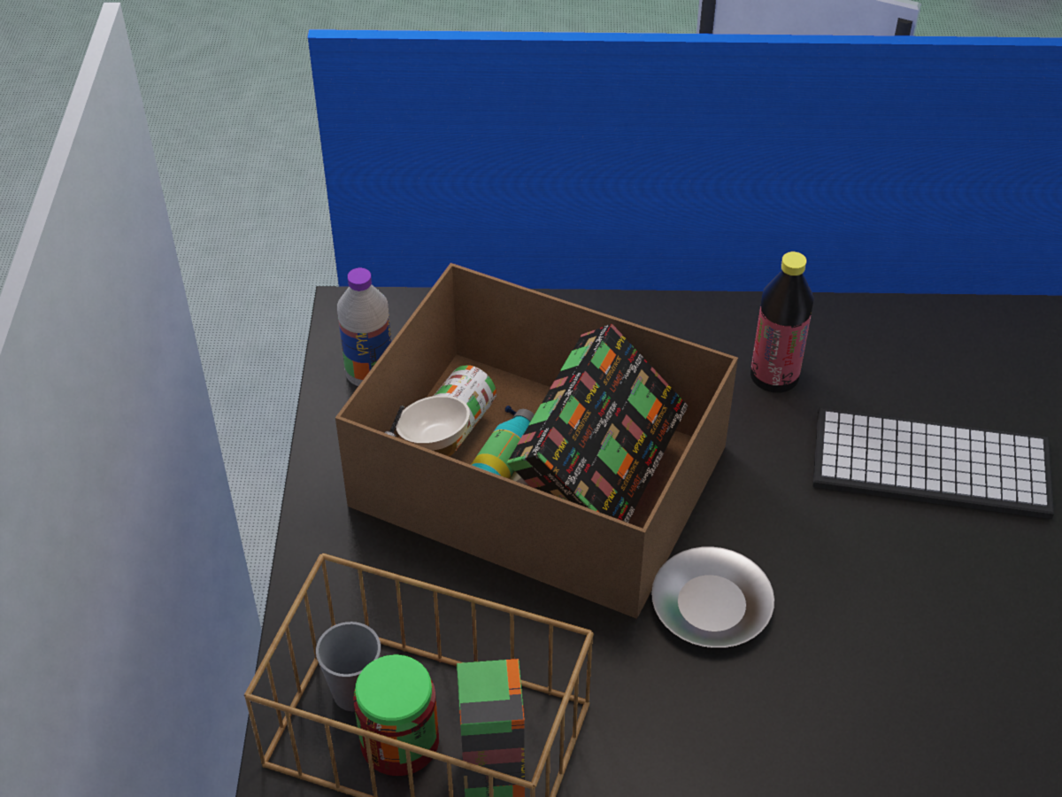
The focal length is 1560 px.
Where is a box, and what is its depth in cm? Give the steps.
Location: (600, 427)
Opposite edges: (548, 391), (660, 457)
Size in pixels = √((660 - 548)² + (457 - 391)²) = 130 px
Real size ≈ 16.4 cm
Distance = focal length × real size / size in pixels = 1560 × 16.4 / 130 = 196.8 cm
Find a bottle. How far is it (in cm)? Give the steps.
Location: (362, 325)
Opposite edges: (340, 329), (388, 323)
Size in pixels = √((388 - 340)² + (329 - 323)²) = 48 px
Real size ≈ 6.4 cm
Distance = focal length × real size / size in pixels = 1560 × 6.4 / 48 = 208.0 cm
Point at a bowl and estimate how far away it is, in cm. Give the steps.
Location: (434, 421)
Opposite edges: (398, 422), (467, 422)
Size in pixels = 467 - 398 = 69 px
Real size ≈ 8.6 cm
Distance = focal length × real size / size in pixels = 1560 × 8.6 / 69 = 194.4 cm
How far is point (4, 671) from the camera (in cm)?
154.3
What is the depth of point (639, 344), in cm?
198.4
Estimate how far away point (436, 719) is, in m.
1.711
